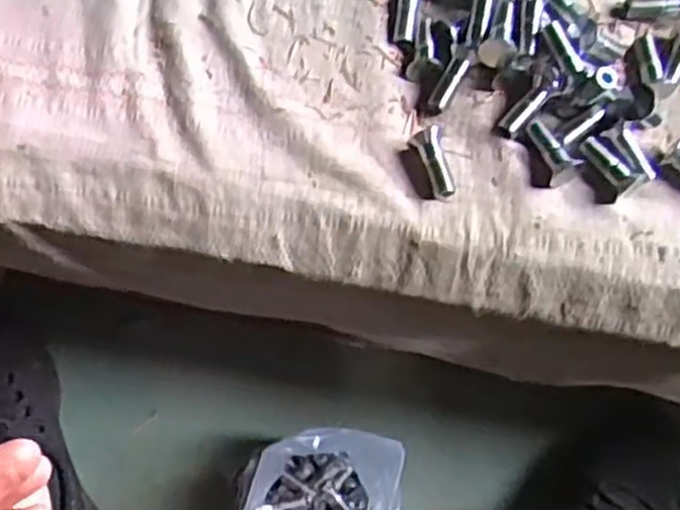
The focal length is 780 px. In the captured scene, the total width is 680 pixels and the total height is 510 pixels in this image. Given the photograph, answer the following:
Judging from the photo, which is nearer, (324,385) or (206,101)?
(206,101)

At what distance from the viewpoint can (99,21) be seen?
0.423 m

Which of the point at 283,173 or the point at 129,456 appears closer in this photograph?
the point at 283,173

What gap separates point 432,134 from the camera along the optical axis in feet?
1.324

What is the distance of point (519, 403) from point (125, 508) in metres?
0.340

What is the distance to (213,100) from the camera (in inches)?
16.26

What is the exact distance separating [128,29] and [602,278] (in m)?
0.286

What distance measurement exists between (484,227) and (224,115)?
0.148m

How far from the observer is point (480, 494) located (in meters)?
0.649

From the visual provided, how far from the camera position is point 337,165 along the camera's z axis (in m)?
0.403

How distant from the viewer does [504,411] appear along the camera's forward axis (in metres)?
0.653

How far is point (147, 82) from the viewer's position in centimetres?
41.4

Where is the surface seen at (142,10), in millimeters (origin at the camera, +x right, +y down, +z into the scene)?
(-111, -137, 431)

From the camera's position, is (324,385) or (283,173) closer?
(283,173)

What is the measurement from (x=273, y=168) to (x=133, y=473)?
370 millimetres

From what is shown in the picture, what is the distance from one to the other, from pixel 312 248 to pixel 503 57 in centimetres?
14.5

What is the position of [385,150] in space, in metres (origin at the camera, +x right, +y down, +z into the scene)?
(0.024, -0.055, 0.410)

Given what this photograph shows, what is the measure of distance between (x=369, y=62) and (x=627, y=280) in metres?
0.178

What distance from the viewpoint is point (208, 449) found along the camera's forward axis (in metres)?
0.670

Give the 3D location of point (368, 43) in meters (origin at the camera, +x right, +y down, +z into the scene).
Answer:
(0.016, -0.117, 0.430)

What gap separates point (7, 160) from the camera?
0.392 meters
